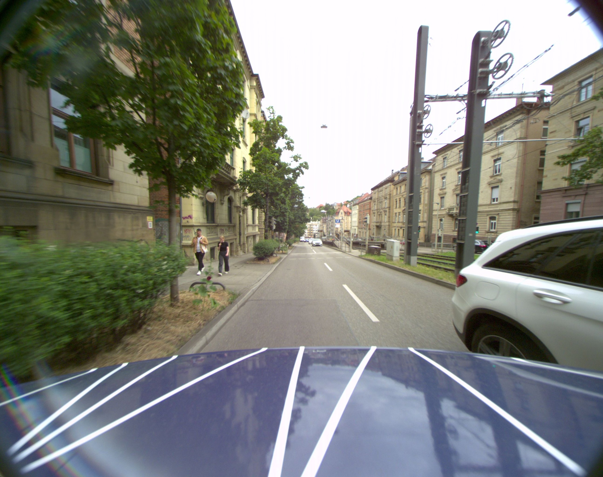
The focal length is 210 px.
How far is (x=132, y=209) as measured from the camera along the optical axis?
6.46 meters

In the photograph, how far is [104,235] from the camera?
5645mm

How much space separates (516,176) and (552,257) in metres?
31.4

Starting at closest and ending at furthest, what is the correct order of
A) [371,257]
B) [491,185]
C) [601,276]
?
[601,276], [371,257], [491,185]

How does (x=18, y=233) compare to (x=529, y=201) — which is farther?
(x=529, y=201)

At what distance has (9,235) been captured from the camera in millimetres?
3728

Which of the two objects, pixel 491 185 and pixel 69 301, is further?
pixel 491 185

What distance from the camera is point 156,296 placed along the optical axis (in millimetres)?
2478

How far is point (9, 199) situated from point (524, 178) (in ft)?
118

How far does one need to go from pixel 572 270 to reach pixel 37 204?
25.1 ft

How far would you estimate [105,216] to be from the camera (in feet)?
18.1

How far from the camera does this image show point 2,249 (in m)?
3.83

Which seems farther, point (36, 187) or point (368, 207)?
point (368, 207)

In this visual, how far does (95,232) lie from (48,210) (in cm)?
108

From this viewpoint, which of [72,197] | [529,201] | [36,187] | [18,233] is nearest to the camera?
[18,233]

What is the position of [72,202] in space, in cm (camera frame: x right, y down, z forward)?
(-522, -87, 480)

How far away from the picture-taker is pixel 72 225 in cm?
473

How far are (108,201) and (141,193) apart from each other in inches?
49.4

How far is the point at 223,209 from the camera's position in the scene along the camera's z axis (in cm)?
1394

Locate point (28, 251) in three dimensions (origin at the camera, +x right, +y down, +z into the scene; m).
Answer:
(-5.21, 0.19, 4.01)

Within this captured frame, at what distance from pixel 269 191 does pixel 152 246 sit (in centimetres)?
759

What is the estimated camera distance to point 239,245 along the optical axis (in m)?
16.9

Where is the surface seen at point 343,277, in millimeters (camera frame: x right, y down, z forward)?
(1765, 1548, 9105)
